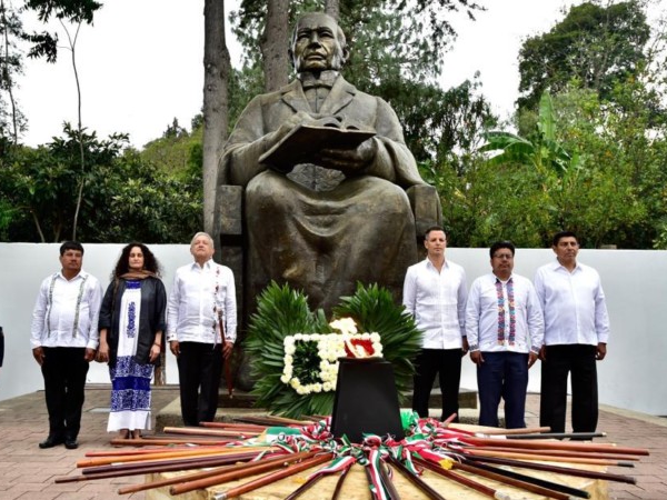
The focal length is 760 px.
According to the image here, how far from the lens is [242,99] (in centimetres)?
1791

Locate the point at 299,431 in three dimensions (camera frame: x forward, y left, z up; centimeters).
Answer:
(202, 9, -48)

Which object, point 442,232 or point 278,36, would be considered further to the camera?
point 278,36

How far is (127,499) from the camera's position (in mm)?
3560

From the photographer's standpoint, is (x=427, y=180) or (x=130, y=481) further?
(x=427, y=180)

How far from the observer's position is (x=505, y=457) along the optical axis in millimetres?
1786

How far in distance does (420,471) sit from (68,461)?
126 inches

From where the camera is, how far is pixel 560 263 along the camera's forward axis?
4.79m

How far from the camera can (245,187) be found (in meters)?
5.24

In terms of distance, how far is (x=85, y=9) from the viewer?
10.00 m

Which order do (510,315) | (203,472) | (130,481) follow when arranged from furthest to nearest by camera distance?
(510,315) → (130,481) → (203,472)

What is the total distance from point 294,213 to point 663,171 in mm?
11685

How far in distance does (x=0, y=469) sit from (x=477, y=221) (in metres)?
9.13

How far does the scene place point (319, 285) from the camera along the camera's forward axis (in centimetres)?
482

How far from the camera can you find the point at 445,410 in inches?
180

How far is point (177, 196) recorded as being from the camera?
12.6 metres

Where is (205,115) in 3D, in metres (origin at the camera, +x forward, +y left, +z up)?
(10.38, 1.77, 1.86)

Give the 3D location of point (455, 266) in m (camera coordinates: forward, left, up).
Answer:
(4.65, -0.74, -0.10)

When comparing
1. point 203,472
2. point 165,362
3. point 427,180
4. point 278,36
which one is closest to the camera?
point 203,472

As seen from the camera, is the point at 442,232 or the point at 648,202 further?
the point at 648,202

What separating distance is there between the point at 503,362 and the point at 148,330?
2.26 m

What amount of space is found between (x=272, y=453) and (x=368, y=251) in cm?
311

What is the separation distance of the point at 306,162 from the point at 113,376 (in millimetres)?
1904
